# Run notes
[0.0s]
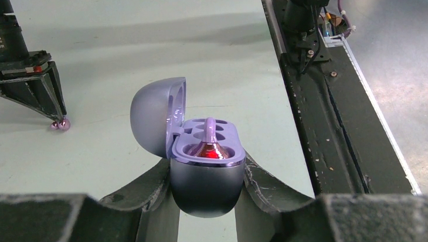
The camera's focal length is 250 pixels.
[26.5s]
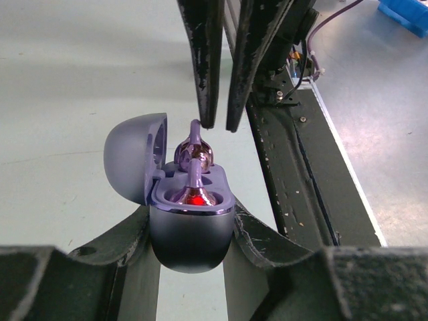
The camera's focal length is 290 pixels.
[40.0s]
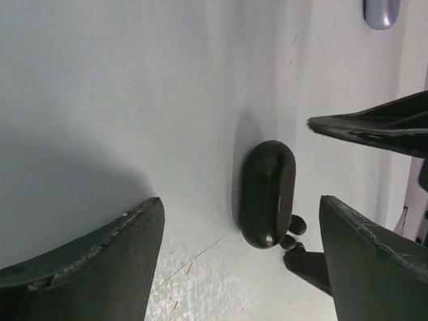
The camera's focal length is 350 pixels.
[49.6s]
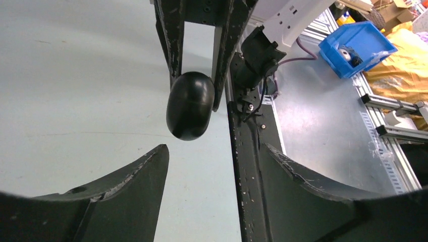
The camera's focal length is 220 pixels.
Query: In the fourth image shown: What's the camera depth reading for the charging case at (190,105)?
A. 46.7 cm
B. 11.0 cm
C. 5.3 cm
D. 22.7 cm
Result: B
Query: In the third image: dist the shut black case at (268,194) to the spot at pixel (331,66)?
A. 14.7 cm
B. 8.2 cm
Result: A
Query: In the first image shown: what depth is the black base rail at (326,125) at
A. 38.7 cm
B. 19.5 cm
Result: A
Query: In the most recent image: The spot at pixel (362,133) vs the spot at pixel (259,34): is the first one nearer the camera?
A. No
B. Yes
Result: A
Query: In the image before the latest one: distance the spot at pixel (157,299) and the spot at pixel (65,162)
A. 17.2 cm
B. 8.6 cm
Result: B
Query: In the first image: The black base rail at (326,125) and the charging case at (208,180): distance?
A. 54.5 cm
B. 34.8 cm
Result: B
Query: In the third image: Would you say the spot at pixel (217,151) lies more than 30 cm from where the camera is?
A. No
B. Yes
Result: A
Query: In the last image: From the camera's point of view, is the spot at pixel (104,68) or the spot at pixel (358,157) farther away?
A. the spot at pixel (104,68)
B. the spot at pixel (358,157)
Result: B
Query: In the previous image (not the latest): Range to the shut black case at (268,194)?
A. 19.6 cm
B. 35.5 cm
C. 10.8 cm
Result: A
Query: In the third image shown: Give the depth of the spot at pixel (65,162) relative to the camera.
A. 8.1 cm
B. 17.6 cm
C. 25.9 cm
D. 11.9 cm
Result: D
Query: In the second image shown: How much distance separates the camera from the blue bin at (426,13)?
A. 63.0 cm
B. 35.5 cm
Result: A
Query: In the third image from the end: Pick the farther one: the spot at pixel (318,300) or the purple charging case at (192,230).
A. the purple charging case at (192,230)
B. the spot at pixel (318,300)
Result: A
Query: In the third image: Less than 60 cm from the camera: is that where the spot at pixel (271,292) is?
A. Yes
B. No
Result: A
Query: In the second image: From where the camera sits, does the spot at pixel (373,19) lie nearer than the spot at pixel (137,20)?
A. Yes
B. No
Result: B
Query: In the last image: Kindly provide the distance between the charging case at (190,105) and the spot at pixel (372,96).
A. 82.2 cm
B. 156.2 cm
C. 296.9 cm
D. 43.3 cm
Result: A
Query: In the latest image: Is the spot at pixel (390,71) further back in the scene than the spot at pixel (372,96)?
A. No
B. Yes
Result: B
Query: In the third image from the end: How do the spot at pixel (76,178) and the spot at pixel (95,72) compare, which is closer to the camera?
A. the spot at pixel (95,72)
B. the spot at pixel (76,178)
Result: B
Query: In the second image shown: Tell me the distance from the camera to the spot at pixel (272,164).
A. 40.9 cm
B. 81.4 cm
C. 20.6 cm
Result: A
